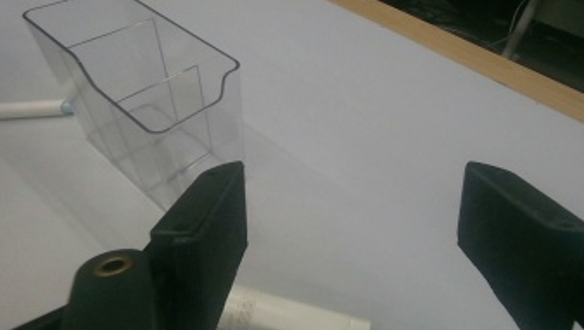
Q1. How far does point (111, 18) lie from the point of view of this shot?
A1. Its depth is about 26.6 centimeters.

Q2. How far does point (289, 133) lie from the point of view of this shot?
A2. Its depth is about 32.2 centimeters.

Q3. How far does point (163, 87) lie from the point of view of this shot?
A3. Its depth is about 23.0 centimeters.

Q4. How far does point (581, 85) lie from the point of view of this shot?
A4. Its depth is about 167.4 centimeters.

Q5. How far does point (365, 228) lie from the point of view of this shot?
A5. Its depth is about 26.2 centimeters.

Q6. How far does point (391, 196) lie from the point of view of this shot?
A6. Its depth is about 28.3 centimeters.

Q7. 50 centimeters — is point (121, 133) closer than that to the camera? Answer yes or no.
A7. Yes.

